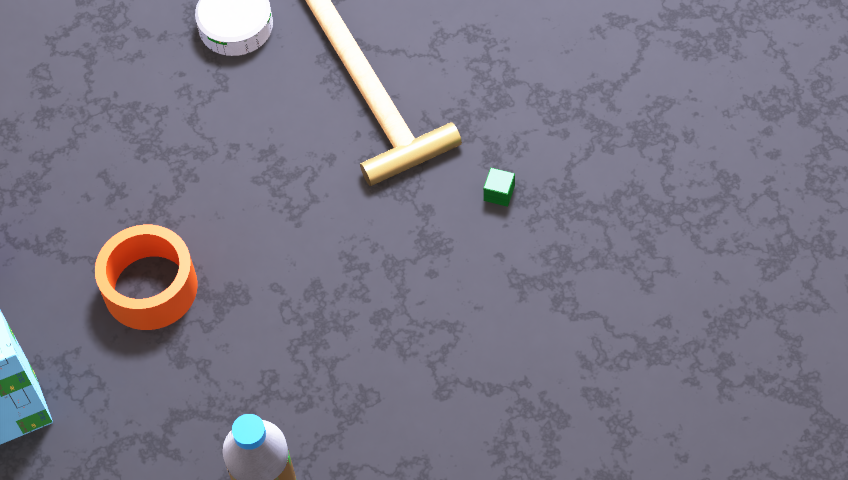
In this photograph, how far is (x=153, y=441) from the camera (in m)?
1.806

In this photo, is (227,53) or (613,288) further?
(227,53)

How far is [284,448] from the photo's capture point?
5.501 ft

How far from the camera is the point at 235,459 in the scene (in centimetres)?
166.1

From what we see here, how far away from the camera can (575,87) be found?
78.51 inches

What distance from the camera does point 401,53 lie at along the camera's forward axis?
202.7 centimetres

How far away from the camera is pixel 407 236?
1910 millimetres

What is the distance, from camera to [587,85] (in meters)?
1.995

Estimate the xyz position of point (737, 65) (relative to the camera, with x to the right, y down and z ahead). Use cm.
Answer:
(34.8, -19.4, 199.9)

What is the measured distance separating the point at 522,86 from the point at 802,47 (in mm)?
316

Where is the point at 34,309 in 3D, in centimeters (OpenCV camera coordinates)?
(-40.8, 7.3, 188.6)

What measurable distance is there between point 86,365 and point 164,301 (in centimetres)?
10.9

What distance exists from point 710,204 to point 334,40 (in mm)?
456

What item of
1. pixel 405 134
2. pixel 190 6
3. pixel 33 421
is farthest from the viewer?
pixel 190 6

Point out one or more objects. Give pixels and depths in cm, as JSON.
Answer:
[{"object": "bottle", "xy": [257, 451], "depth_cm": 165.1}, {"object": "hammer", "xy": [381, 105], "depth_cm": 196.3}]

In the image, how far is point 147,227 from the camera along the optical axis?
6.145ft

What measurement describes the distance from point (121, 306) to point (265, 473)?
0.898ft

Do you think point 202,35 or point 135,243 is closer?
point 135,243
